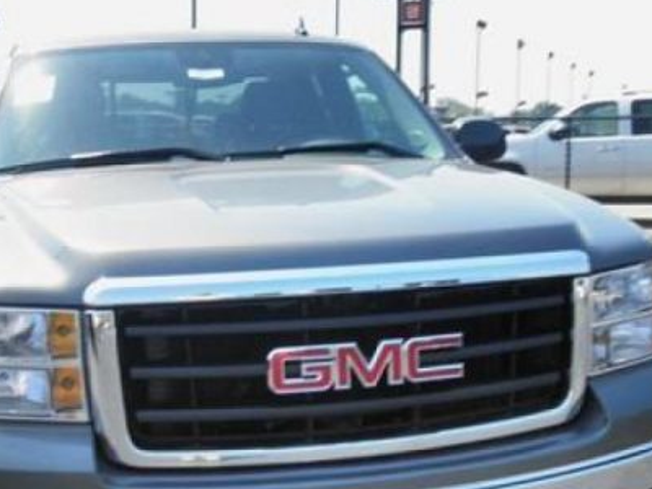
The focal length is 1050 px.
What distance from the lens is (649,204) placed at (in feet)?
59.7

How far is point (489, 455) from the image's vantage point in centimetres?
249

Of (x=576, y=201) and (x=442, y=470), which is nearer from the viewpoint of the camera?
(x=442, y=470)

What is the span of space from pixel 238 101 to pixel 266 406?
6.13ft

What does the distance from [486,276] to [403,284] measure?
223mm

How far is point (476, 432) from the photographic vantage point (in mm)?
2524

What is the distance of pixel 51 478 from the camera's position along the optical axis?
7.37 ft

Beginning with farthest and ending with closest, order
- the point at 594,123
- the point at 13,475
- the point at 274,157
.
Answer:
the point at 594,123, the point at 274,157, the point at 13,475

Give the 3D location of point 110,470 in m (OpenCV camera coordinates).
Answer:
(-0.48, 0.50, 2.29)

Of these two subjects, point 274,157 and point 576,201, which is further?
point 274,157

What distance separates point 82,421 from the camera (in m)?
2.33

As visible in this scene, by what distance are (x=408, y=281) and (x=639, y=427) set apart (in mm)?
742

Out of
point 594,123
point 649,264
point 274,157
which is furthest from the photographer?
point 594,123

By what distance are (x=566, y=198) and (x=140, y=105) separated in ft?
5.29

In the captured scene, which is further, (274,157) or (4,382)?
(274,157)

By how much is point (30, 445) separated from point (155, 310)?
0.41m

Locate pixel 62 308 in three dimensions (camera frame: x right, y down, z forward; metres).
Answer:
(-0.59, 0.14, 2.34)

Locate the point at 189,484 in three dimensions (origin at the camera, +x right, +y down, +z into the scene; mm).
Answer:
(-301, 532, 2278)

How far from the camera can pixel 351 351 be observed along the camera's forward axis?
2412 mm

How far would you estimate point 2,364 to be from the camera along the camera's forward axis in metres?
2.36

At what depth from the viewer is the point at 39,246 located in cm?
255

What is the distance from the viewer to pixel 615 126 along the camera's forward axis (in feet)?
54.4

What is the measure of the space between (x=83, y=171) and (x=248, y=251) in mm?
1259
